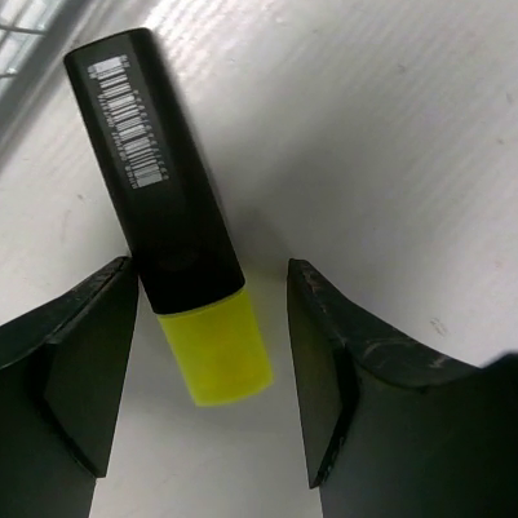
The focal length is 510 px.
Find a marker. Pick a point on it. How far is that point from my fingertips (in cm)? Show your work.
Where the fingertips would meet: at (209, 271), depth ≈ 14.9 cm
Marker: at (154, 171), depth ≈ 12.8 cm
Forward = object depth − fingertip depth = 12.8 − 14.9 = -2.1 cm
Right of the fingertips ≈ -1.3 cm
Down from the fingertips ≈ -2.8 cm
Distance = √(forward² + right² + down²) = √((-2.1)² + (-1.3)² + (-2.8)²) = 3.7 cm
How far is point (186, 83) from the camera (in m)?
0.136
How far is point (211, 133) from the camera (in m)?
0.140
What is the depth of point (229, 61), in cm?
13.4
